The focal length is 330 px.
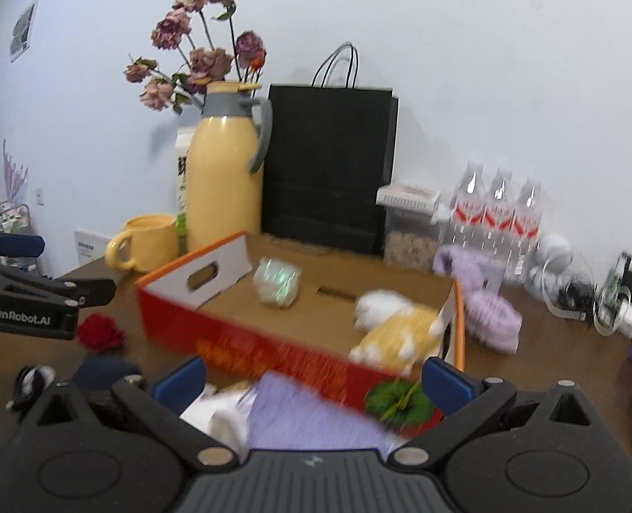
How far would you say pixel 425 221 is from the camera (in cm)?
55.0

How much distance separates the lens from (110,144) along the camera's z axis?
0.96 meters

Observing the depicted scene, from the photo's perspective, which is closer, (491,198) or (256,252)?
(256,252)

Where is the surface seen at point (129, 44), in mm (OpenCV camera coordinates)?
(-611, -718, 813)

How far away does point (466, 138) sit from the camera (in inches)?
23.81

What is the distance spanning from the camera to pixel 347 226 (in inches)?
24.83

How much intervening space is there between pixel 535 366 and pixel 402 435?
24.4 cm

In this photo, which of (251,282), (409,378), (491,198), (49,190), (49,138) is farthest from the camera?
(49,190)

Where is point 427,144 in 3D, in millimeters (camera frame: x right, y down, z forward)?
(230, -236, 640)

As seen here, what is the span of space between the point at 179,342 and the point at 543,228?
70.1 centimetres

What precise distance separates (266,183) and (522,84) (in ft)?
1.92

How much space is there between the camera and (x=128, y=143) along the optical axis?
92.4 centimetres

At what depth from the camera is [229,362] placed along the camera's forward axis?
30.2 cm

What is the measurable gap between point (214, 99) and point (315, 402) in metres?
0.50

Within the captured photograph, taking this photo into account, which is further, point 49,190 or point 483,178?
point 49,190

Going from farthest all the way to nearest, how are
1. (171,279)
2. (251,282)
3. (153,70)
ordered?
(153,70)
(251,282)
(171,279)

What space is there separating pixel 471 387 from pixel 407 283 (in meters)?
0.37

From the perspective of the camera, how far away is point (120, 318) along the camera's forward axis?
1.261ft

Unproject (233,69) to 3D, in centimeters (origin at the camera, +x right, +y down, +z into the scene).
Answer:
(-16.5, -38.5, 58.8)

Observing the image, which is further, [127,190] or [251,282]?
[127,190]

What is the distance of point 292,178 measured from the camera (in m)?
0.65

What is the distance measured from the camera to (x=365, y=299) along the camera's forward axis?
403 millimetres

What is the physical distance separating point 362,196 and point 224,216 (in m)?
0.25
